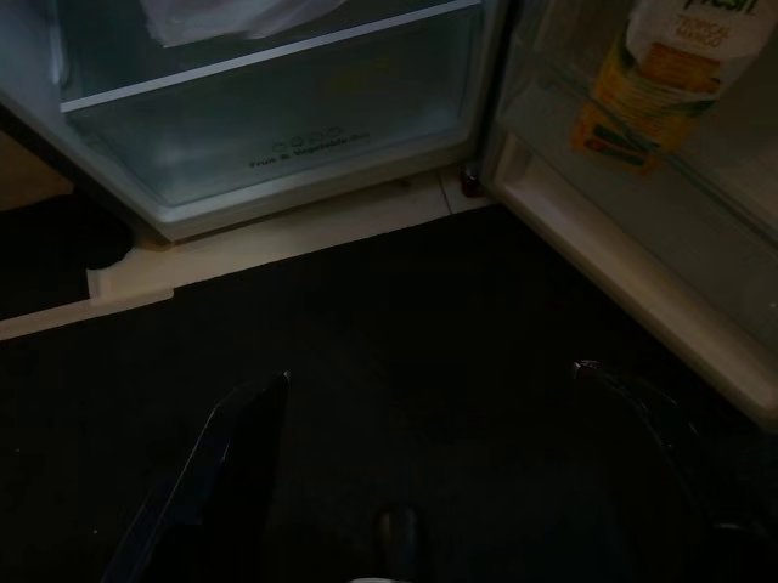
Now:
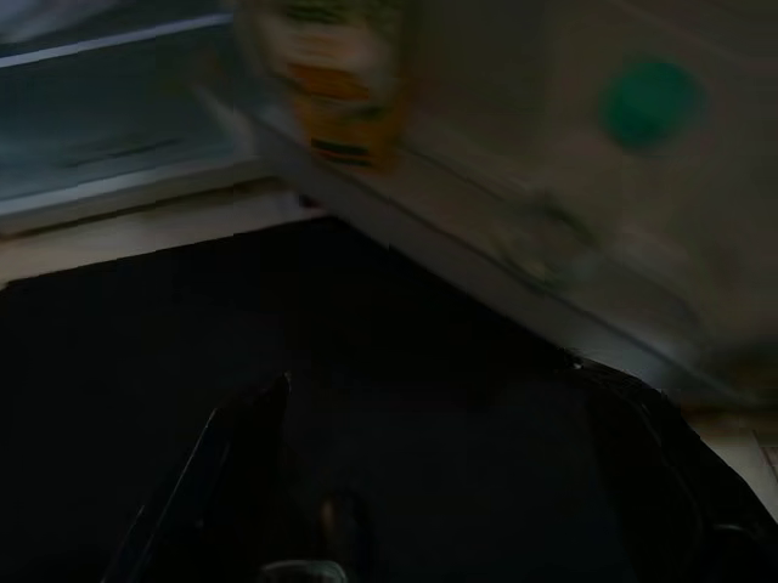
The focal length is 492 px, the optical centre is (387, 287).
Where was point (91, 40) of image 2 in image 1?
[325, 35]
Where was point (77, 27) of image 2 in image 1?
[313, 22]
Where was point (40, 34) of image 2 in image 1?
[277, 31]
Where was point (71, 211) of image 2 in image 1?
[240, 213]
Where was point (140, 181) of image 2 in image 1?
[316, 179]
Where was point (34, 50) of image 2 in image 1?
[268, 48]
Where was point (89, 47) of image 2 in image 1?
[324, 42]
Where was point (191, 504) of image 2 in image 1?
on the gripper
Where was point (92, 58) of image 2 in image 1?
[322, 53]
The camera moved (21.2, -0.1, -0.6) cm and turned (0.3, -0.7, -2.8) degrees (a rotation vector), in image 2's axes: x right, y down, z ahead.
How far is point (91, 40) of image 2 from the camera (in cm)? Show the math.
Same point in image 1: (325, 35)
Lens distortion: small
Without the rotation = (325, 35) rotated by (-0.3, 0.7, 2.8) degrees = (344, 36)
Disparity in x = 344 − 91 = 253 px
Pixels from centre = 344 − 387 = -43 px
Depth = (focal length × move right − pixels from centre × move ahead) / disparity = (492 × 21.2 − (-43) × (-0.6)) / 253 = (10430.4 − 25.8) / 253 = 10404.6 / 253 = 41.1 cm
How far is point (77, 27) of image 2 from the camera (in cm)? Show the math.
Same point in image 1: (313, 22)
Lens distortion: small
Without the rotation = (313, 22) rotated by (-0.3, 0.7, 2.8) degrees = (332, 23)
Disparity in x = 332 − 77 = 255 px
Pixels from centre = 332 − 387 = -55 px
Depth = (focal length × move right − pixels from centre × move ahead) / disparity = (492 × 21.2 − (-55) × (-0.6)) / 255 = (10430.4 − 33) / 255 = 10397.4 / 255 = 40.8 cm
